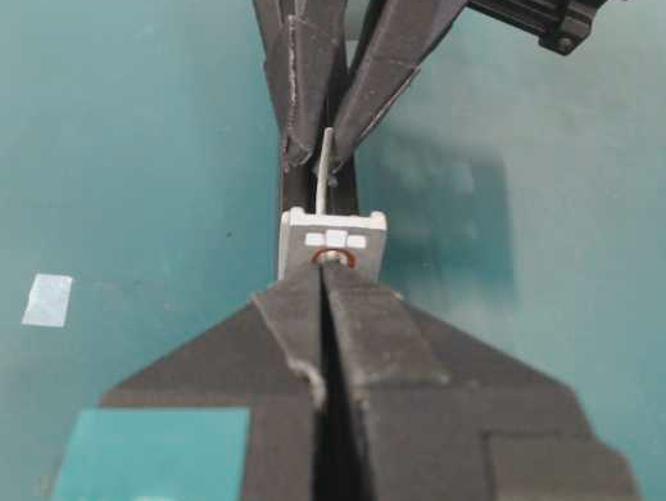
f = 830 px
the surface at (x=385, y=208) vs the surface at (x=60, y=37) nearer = surface at (x=385, y=208)
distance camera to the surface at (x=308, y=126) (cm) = 17.1
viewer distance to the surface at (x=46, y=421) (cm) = 19.5
